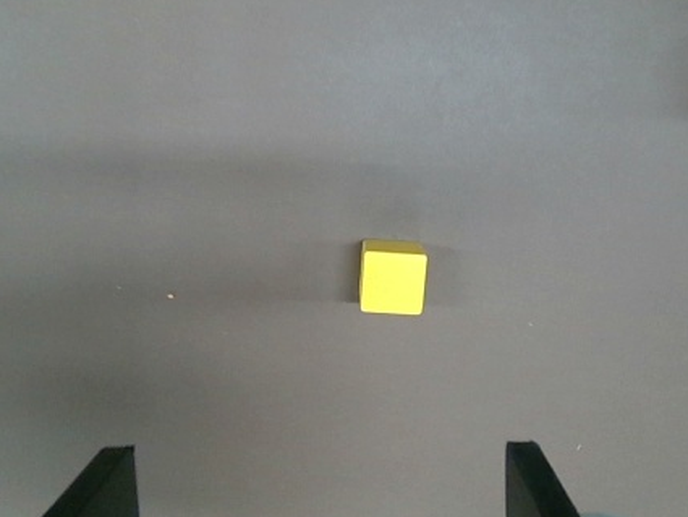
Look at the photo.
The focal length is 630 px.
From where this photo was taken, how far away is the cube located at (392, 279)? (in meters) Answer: The camera sees the cube located at (392, 279) at a depth of 0.491m.
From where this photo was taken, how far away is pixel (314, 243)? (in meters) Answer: The camera sees pixel (314, 243) at a depth of 0.534m.
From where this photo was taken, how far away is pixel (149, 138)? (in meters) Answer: The camera sees pixel (149, 138) at a depth of 0.516m.
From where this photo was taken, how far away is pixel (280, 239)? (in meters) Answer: The camera sees pixel (280, 239) at a depth of 0.534m.
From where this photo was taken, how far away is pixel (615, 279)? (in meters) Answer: The camera sees pixel (615, 279) at a depth of 0.535m.
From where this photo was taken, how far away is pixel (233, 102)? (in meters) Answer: The camera sees pixel (233, 102) at a depth of 0.508m.
